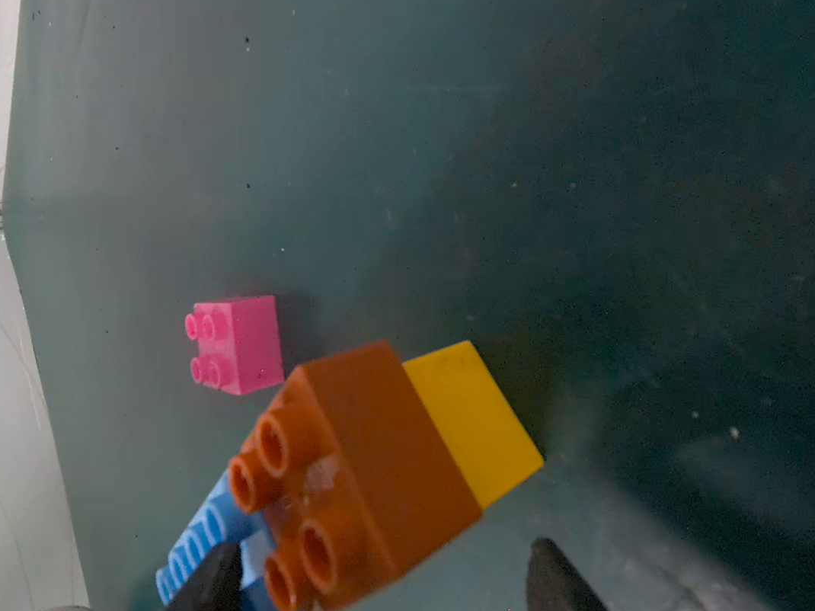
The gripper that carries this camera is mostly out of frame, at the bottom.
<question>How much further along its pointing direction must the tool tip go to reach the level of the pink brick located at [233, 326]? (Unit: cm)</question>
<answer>9.8</answer>
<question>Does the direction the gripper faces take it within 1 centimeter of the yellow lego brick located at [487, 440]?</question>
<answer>no</answer>
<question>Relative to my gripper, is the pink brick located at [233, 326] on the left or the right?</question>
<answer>left</answer>
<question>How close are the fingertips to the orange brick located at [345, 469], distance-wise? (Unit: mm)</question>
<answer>29</answer>
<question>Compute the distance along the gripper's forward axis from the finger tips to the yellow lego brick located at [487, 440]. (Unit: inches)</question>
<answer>0.9</answer>
